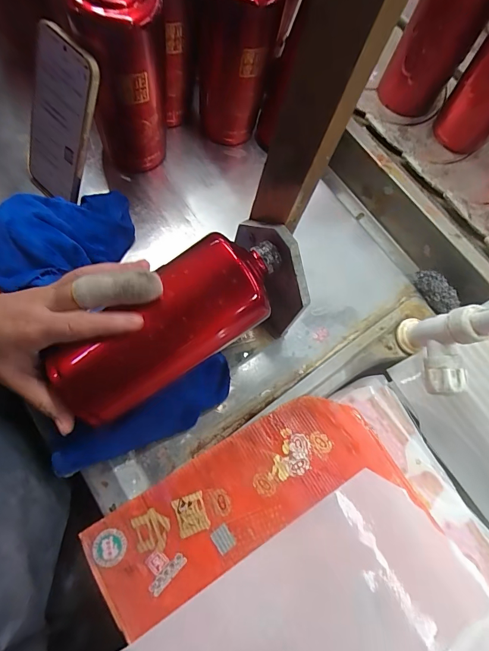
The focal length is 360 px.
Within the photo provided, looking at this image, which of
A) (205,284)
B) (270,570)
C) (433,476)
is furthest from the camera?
(433,476)

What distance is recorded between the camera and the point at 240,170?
1.596 ft

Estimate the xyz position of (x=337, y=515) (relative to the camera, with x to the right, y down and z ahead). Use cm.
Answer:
(8.6, 17.7, 33.2)

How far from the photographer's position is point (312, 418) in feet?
1.19

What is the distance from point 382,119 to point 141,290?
1.465 feet

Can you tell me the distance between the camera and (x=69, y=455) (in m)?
0.28

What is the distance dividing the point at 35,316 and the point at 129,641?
0.852 feet

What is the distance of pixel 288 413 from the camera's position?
1.188 feet

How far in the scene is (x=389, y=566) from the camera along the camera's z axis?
1.056 feet

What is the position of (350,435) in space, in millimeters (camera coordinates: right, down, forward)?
(107, 111, 363)

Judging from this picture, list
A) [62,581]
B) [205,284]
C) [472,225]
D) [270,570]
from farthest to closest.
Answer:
[472,225] → [62,581] → [270,570] → [205,284]

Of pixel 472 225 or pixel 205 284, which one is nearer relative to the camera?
pixel 205 284

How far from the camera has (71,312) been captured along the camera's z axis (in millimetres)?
253

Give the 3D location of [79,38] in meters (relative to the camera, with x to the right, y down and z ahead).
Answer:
(-0.137, -0.238, 0.294)

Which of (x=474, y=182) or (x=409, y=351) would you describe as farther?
(x=474, y=182)

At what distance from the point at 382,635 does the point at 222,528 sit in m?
0.16

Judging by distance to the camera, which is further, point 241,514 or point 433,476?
point 433,476

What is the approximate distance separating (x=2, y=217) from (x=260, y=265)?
0.26m

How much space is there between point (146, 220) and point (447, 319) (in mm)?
343

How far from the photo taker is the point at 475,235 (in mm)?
452

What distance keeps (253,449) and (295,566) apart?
10.2 centimetres

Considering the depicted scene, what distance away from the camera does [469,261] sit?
1.378 ft

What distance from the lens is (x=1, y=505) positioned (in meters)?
0.23
